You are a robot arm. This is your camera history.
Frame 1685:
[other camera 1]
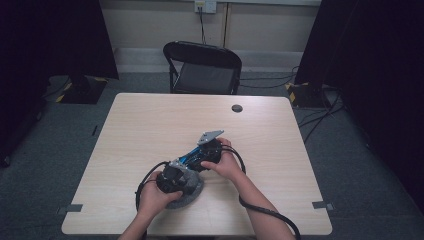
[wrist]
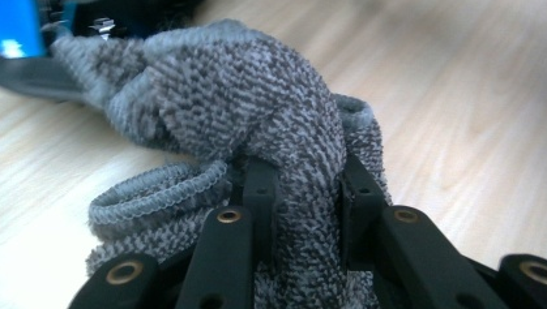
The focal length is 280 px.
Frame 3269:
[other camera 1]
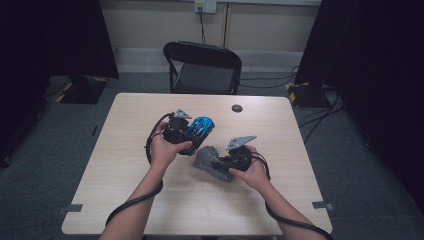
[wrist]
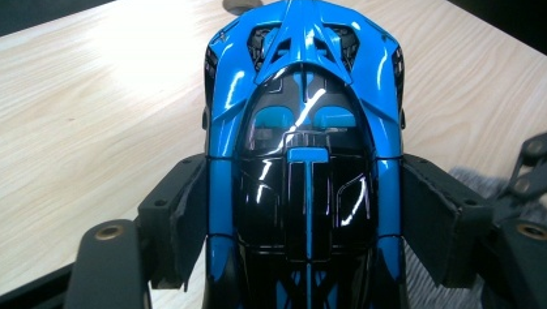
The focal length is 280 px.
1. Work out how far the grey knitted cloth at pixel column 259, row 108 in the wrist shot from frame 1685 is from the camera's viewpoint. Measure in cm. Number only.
7.3
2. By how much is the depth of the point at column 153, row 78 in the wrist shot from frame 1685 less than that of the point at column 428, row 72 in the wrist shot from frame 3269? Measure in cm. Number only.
24.6
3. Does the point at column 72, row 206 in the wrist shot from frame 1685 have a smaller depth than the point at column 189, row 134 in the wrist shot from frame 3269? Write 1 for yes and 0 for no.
1
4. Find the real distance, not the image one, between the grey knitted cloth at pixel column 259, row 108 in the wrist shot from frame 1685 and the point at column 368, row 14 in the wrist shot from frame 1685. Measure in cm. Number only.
13.8
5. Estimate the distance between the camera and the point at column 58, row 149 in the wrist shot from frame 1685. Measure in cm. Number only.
10.7
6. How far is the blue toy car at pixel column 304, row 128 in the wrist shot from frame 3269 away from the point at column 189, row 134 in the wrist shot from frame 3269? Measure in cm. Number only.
17.3
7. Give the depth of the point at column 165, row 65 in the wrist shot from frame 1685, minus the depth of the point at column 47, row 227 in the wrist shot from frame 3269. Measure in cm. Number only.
-11.7
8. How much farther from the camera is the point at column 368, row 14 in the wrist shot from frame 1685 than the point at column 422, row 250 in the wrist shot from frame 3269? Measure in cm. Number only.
9.7
